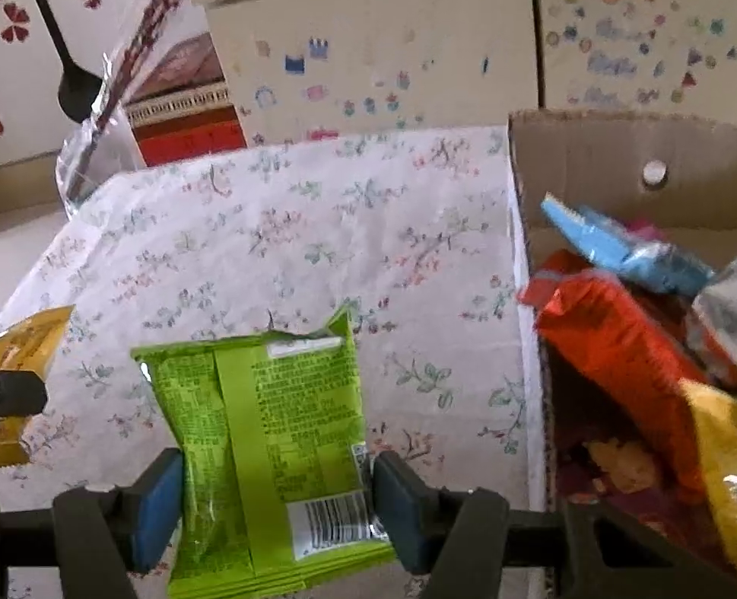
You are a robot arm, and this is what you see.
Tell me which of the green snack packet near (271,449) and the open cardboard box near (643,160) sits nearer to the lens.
The green snack packet.
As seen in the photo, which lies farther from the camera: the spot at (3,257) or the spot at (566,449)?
The spot at (3,257).
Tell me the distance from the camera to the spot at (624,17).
0.383 m.
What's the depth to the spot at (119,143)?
0.891 m.
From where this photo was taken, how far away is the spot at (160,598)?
0.208 m.
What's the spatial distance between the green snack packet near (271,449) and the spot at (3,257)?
1.173 m.
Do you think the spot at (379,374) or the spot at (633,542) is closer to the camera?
The spot at (633,542).
